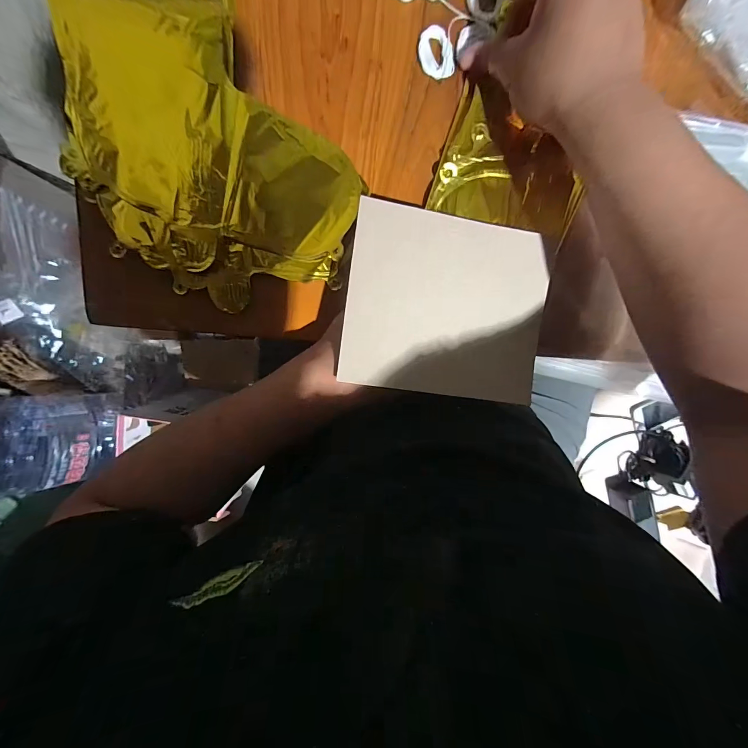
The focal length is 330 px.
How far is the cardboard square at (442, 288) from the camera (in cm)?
31.3
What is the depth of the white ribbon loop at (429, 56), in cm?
29.9
